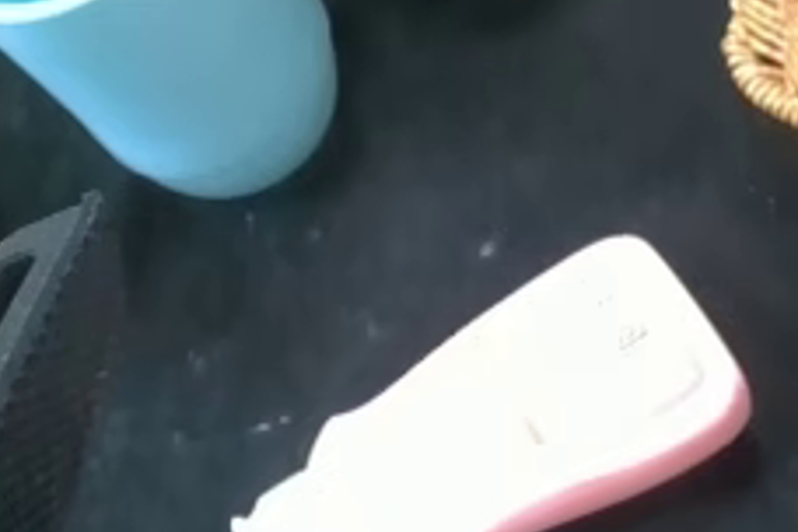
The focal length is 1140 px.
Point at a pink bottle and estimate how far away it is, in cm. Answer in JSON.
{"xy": [582, 393], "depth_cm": 24.4}
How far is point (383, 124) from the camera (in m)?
0.329
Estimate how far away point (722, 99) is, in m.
0.299
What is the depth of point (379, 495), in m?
0.249
